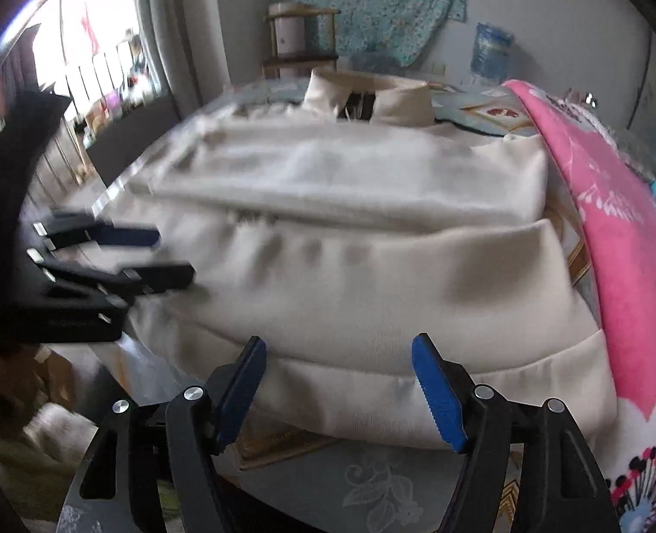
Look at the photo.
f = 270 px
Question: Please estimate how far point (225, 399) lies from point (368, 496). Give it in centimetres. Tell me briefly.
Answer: I get 8.4 centimetres.

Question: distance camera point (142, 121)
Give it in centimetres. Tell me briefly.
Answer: That's 98.6 centimetres.

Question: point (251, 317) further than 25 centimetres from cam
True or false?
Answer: false

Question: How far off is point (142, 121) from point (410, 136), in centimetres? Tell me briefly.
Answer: My estimate is 143.0 centimetres.

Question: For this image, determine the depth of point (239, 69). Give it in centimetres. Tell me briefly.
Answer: I'd say 127.5 centimetres.

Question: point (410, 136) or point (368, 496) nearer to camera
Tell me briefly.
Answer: Going with point (368, 496).

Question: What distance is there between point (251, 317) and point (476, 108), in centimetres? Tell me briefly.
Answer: About 49.2 centimetres apart.

